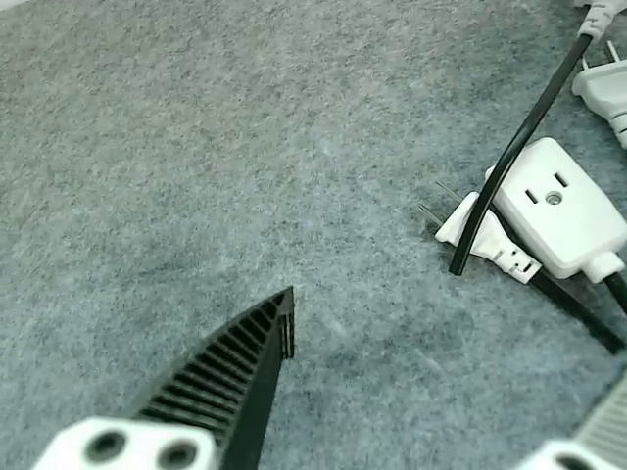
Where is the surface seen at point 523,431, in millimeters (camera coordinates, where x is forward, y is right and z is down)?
(155, 73, 68)

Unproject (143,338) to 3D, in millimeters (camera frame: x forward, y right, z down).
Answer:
(216, -82, 50)

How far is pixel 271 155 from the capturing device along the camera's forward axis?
23.8cm

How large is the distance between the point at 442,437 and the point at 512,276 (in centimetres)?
6.7

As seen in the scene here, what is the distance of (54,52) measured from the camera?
1.134 feet

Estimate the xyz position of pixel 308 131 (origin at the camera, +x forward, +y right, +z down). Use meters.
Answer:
(0.237, -0.003, -0.055)

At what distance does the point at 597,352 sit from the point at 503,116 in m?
0.110

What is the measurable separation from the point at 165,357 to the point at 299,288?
71 millimetres

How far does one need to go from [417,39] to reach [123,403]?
23.6 cm

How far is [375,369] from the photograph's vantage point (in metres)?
0.177

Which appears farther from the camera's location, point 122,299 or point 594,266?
point 122,299

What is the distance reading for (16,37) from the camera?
374mm

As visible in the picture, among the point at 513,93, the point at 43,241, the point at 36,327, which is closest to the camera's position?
the point at 513,93

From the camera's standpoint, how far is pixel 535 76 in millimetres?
210

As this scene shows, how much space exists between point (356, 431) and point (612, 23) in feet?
0.724

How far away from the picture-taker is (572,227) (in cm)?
15.9

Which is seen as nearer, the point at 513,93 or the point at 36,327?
the point at 513,93

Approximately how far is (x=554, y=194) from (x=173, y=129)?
208mm

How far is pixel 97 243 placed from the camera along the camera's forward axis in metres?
0.250

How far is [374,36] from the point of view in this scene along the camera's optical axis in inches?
9.91

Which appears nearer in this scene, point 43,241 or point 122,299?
point 122,299

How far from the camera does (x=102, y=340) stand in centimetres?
22.2

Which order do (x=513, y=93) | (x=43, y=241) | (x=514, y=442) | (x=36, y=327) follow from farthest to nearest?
(x=43, y=241) > (x=36, y=327) > (x=513, y=93) > (x=514, y=442)
